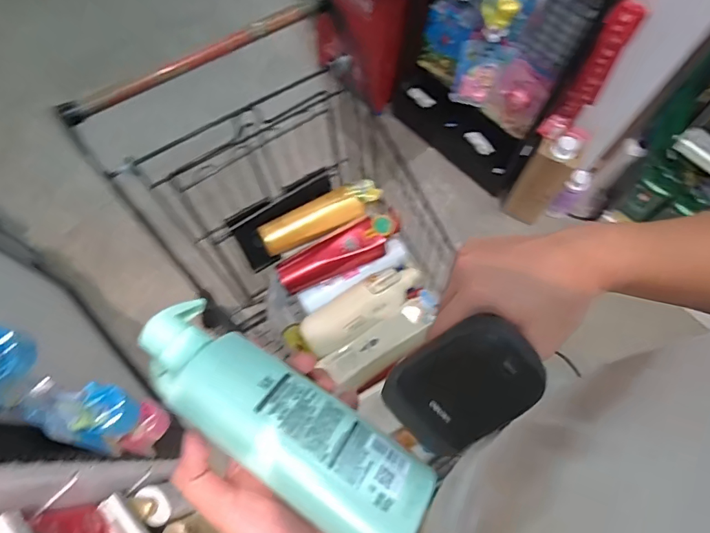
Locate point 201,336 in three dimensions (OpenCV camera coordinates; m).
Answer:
(-0.109, 0.050, 0.328)

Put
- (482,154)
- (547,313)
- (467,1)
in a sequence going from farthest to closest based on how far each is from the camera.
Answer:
(482,154)
(467,1)
(547,313)

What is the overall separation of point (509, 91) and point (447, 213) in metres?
0.43

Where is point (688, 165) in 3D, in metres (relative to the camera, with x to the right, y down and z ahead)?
(0.921, -0.278, 1.273)

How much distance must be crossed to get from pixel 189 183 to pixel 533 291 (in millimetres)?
573

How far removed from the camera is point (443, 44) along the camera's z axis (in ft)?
4.71

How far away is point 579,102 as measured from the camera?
120.1cm

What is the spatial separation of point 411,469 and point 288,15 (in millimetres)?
692

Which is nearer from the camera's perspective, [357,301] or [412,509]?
[412,509]

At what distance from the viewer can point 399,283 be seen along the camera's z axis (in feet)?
2.85

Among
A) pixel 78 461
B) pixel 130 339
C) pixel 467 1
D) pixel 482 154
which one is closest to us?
pixel 78 461

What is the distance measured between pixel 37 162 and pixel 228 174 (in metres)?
1.60

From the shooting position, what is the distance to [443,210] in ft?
5.20

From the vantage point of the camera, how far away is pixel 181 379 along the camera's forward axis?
0.30 metres

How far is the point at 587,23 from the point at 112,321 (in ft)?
5.13

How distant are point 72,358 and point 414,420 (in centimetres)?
115.2

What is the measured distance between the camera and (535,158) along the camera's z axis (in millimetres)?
1325

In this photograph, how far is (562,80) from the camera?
1197 millimetres

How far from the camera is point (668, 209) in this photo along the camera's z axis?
1.31 m

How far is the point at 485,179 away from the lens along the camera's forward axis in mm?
1621

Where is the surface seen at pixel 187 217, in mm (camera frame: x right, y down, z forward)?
(-287, -84, 791)

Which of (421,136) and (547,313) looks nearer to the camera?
(547,313)

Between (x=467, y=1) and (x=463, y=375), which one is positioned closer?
(x=463, y=375)
